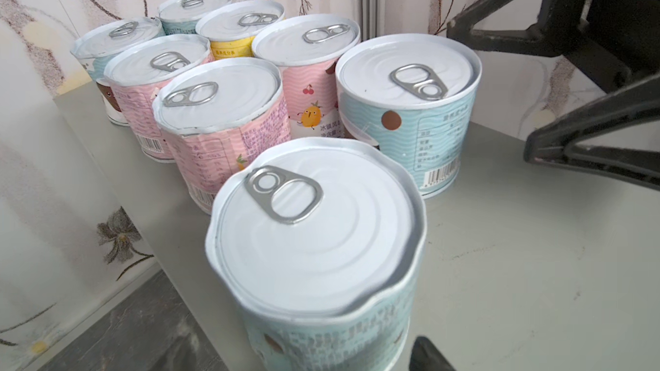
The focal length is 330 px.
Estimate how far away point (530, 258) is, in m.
0.154
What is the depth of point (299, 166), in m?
0.130
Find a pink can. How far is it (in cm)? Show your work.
Position in the image: (220, 106)
Edge pixels: (172, 154), (284, 100)
Apparent size = √((284 - 172)² + (154 - 100)²) = 124 px
Real size ≈ 6.6 cm
Depth = focal length · real size / apparent size = 330 · 6.6 / 124 = 17.6 cm
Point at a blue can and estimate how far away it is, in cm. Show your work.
Position in the image: (408, 78)
Edge pixels: (339, 94), (468, 126)
Apparent size = √((468 - 339)² + (126 - 94)²) = 133 px
Real size ≈ 6.7 cm
Depth = focal length · real size / apparent size = 330 · 6.7 / 133 = 16.6 cm
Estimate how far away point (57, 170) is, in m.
0.472
